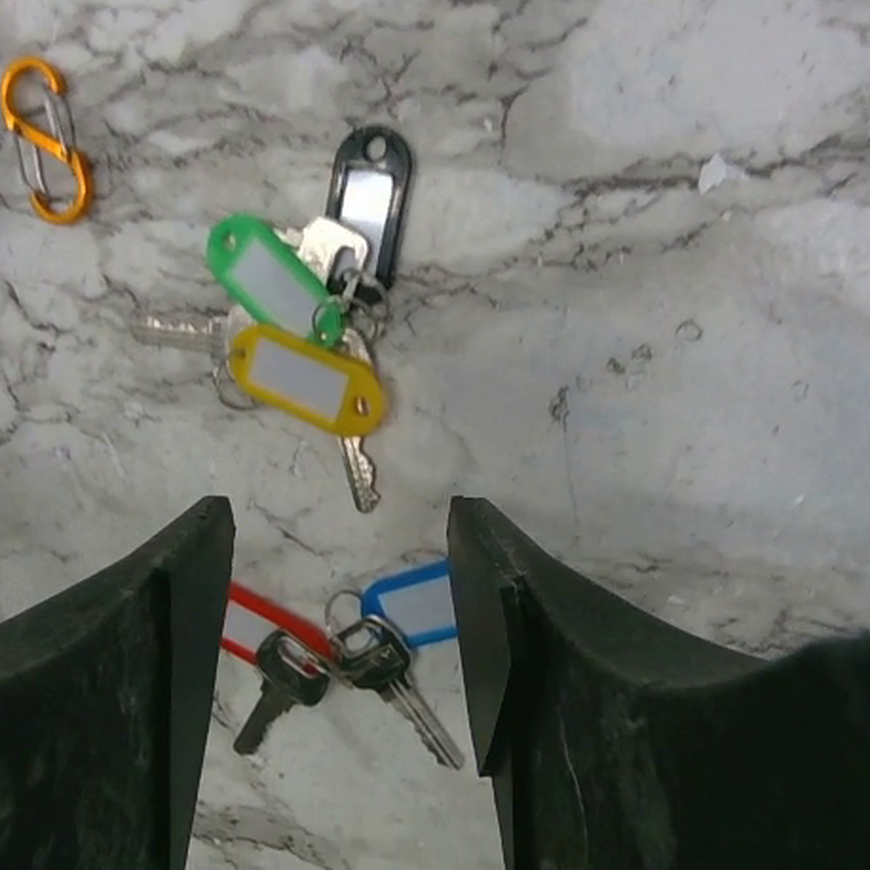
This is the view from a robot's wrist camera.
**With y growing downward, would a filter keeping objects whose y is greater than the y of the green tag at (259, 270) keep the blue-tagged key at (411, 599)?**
Yes

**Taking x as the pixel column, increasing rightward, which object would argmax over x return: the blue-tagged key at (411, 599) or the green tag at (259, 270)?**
The blue-tagged key

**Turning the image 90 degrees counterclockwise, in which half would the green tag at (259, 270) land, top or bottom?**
Bottom

